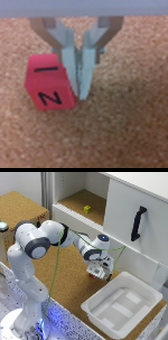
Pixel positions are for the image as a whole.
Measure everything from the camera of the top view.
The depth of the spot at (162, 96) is one hundred eighty-five millimetres.
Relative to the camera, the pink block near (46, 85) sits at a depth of two hundred thirty-six millimetres.
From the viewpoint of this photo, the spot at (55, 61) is two hundred fifty-two millimetres away.
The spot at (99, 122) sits one hundred seventy-seven millimetres from the camera.
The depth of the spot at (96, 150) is one hundred sixty-four millimetres.
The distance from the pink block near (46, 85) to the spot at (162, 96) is one hundred twenty-three millimetres.
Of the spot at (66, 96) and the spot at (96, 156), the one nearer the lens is the spot at (96, 156).
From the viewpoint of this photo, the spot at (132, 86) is one hundred ninety-four millimetres away.
